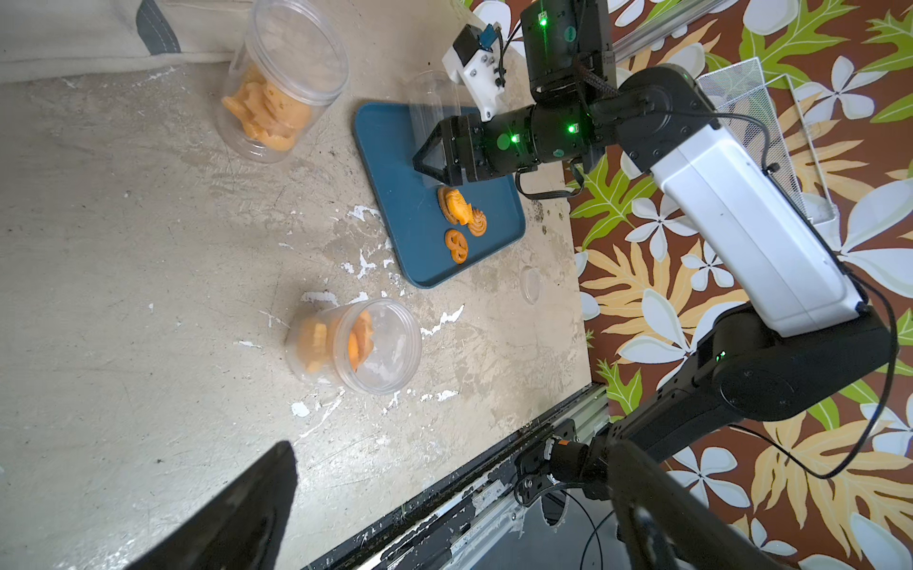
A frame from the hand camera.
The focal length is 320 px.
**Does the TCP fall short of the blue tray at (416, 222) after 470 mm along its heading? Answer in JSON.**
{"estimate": false}

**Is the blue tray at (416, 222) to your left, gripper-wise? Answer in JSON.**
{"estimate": true}

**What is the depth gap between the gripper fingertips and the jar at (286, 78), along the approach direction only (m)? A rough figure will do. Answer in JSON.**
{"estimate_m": 0.18}

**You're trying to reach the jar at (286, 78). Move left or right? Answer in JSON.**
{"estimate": "left"}

